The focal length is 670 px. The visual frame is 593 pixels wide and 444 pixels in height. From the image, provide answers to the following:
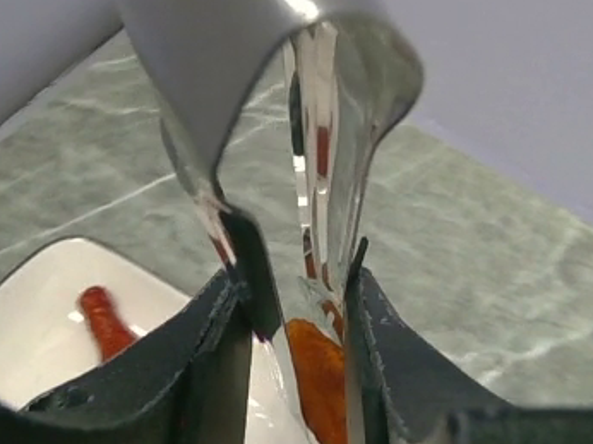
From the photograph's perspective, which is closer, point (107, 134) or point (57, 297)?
point (57, 297)

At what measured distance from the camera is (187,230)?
40.1 cm

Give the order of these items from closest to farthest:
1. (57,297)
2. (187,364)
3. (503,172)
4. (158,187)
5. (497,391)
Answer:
(187,364) → (57,297) → (497,391) → (158,187) → (503,172)

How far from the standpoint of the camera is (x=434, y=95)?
47.1cm

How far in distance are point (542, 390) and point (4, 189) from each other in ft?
1.10

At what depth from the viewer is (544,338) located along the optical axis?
41.0 cm

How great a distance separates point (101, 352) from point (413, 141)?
0.26 metres

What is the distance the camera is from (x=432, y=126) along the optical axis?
0.49 meters

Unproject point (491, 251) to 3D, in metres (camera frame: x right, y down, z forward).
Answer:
(0.129, 0.019, 0.439)

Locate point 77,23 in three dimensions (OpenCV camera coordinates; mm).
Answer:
(-154, -141, 475)

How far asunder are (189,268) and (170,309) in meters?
0.05

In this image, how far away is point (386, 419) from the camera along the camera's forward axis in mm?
69

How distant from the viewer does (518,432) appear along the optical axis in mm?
33

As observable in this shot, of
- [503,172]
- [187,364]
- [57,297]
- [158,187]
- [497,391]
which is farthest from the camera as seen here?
[503,172]

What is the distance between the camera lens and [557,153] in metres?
0.45

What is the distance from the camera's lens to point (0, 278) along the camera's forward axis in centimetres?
36.3

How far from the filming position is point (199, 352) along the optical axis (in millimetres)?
94

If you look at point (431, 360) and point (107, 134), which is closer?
point (431, 360)

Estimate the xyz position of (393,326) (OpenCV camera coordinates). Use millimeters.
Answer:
(15, 16, 104)

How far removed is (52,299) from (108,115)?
0.14 metres

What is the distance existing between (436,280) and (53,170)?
24.2 centimetres

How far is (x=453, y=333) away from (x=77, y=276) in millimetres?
214
